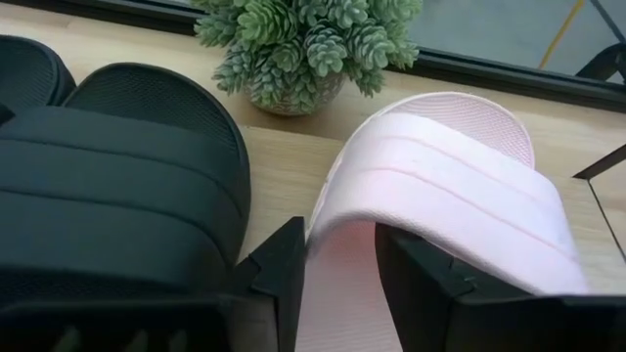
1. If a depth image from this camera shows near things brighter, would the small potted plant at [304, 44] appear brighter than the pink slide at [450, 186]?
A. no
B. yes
A.
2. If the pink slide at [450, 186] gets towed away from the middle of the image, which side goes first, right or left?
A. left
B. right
B.
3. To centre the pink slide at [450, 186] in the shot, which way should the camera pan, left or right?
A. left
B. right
B.
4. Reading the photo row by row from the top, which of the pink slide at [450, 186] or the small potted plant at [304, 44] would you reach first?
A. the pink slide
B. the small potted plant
B.
